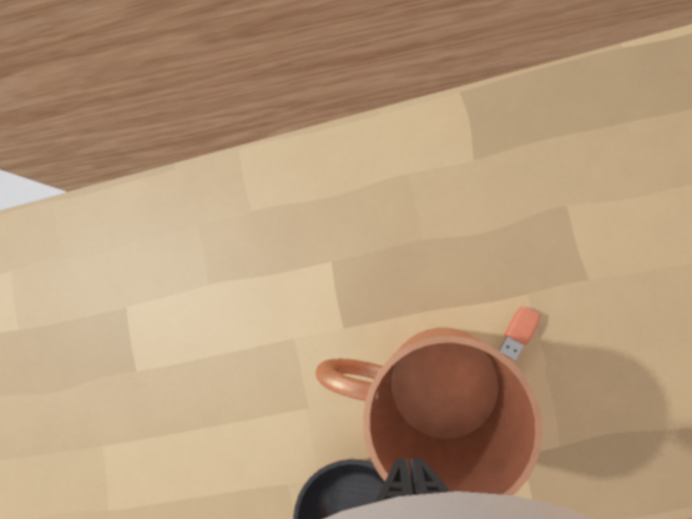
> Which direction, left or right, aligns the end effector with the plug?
Right
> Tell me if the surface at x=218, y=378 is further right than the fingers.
Nope
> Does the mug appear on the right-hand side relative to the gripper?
Yep
